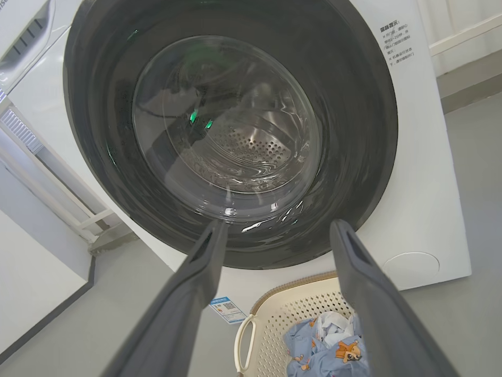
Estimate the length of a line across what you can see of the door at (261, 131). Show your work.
Physical size ≈ 44.8 cm
Opposite edges: (73, 131), (397, 131)
Size in the image = 397 - 73 = 324 px
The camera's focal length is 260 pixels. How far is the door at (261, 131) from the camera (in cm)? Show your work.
Depth = focal length · physical size / size in the image = 260 · 44.8 / 324 = 36.0 cm
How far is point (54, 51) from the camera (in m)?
0.346
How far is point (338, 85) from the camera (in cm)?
31.1
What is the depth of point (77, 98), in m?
0.347
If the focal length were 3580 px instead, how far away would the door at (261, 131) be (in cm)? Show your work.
Depth = focal length · physical size / size in the image = 3580 · 44.8 / 324 = 495.0 cm
